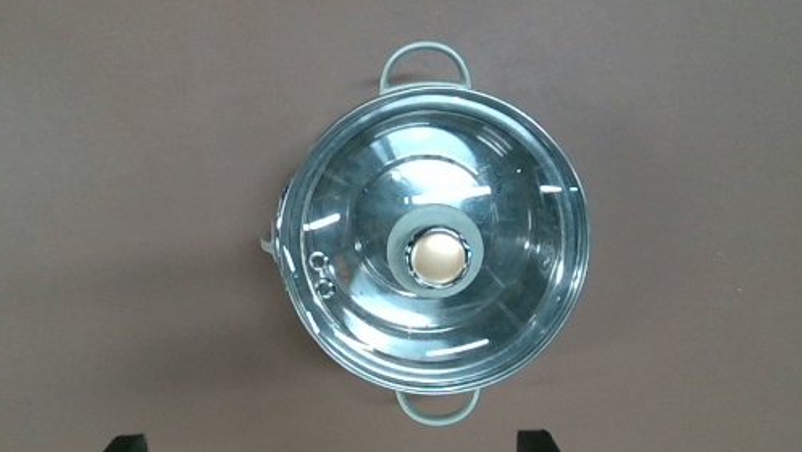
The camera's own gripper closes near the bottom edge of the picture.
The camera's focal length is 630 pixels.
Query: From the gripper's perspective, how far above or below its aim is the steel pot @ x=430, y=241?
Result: 11mm up.
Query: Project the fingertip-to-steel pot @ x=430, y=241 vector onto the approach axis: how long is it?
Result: About 269mm.
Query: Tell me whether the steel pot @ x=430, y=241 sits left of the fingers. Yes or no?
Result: No.
